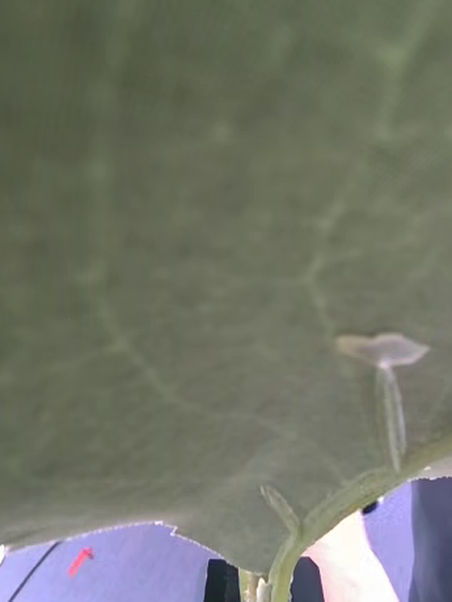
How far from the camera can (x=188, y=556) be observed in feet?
4.439

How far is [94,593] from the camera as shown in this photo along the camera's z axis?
4.199 ft

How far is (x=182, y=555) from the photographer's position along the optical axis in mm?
1359

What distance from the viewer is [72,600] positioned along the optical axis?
1266mm

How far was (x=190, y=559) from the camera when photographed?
1343 mm

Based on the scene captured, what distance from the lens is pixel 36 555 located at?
1402 mm
